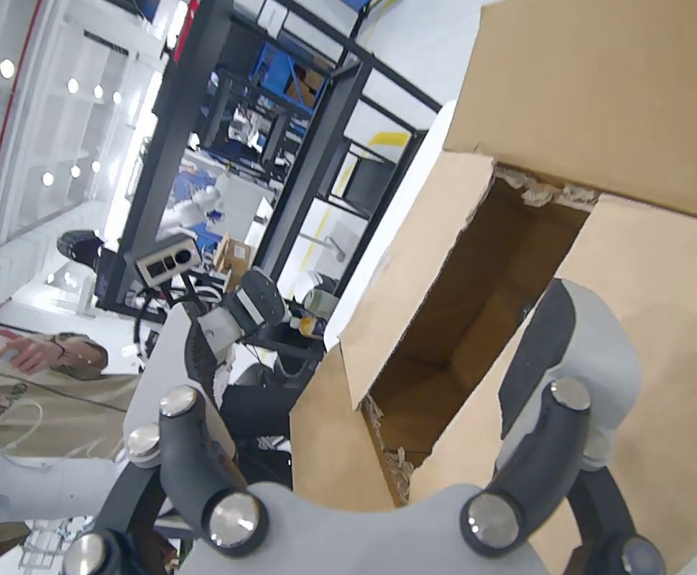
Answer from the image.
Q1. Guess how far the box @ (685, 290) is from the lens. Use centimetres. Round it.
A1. 12

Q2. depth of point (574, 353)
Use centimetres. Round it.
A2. 7

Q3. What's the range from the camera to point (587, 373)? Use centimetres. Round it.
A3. 7

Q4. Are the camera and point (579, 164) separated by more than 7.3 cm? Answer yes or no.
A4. Yes

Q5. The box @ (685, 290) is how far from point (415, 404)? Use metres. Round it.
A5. 0.27

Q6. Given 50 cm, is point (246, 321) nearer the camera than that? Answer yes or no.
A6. Yes

